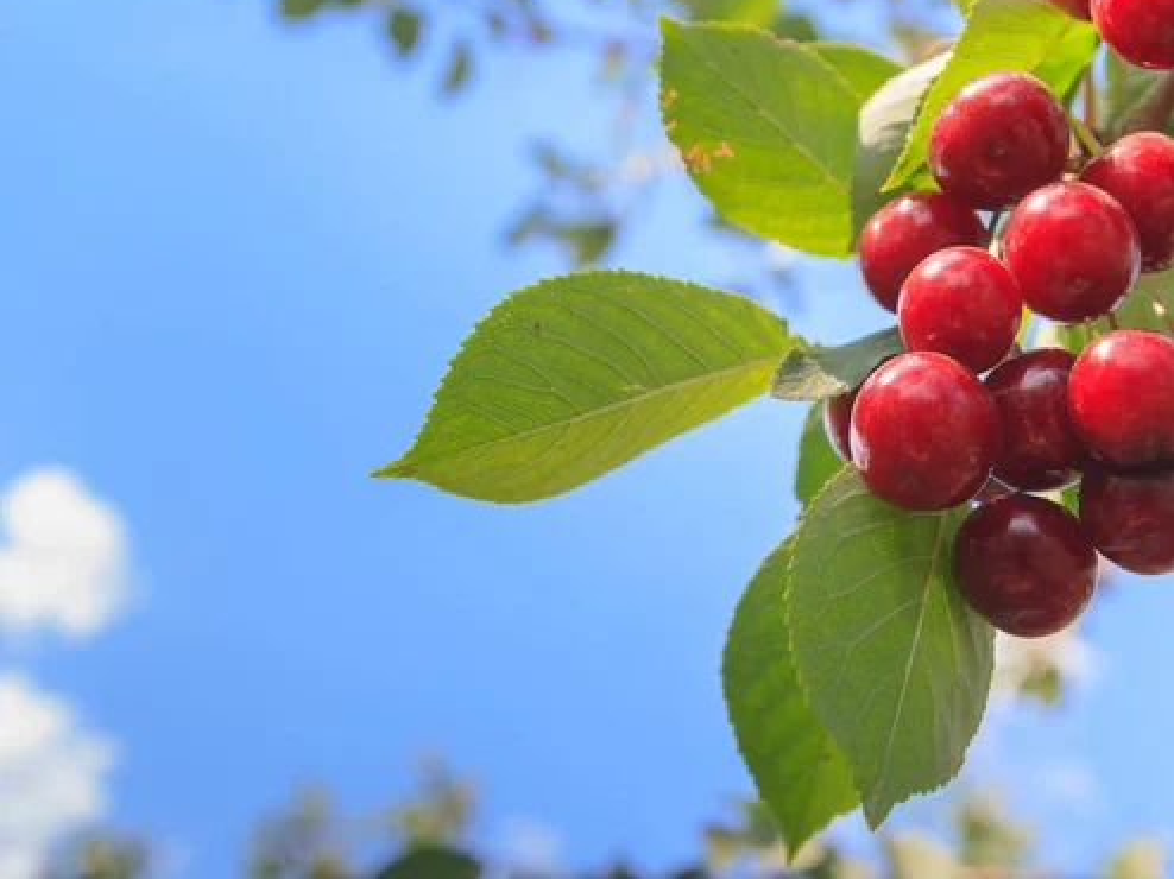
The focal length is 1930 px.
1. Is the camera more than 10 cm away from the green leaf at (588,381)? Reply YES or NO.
YES.
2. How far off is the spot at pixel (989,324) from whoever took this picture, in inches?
Around 9.2 in.
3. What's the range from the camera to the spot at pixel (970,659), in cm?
It's about 24.2 cm away.
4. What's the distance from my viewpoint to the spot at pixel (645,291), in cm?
I'd estimate 26.0 cm.
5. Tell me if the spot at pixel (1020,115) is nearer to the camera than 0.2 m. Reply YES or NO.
NO.
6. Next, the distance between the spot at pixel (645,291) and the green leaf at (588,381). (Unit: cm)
The distance is about 1.5 cm.
